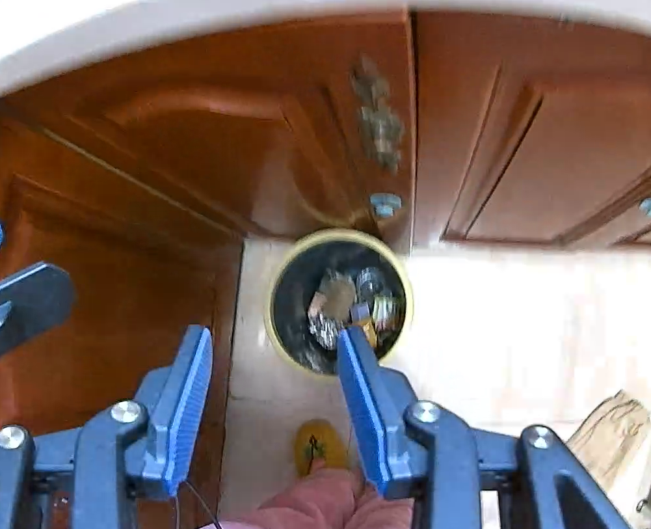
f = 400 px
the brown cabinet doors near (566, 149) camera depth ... 30.9cm
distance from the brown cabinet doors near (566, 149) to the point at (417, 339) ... 56.3cm
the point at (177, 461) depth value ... 7.1cm
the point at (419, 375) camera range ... 80.0cm
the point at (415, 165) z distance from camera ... 36.6cm
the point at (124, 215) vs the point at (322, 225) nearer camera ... The point at (124, 215)
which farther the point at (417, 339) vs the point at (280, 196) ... The point at (417, 339)
